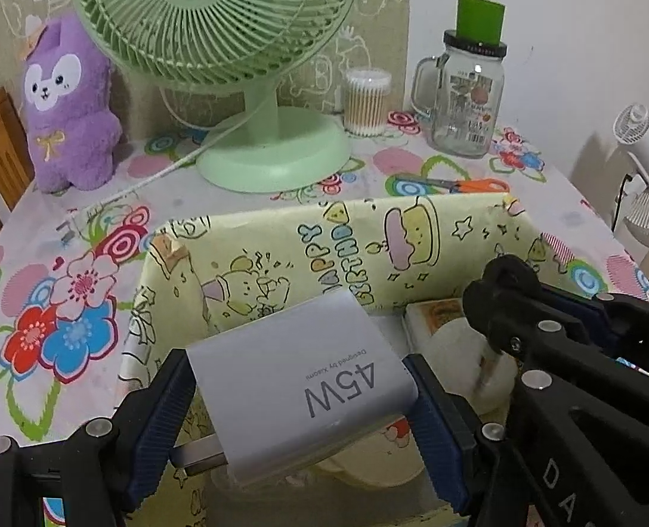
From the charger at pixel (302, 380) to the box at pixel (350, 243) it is 10.5 centimeters.
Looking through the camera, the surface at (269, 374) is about 9.5 centimeters away.
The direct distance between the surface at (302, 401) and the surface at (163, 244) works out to 10.9 centimeters.
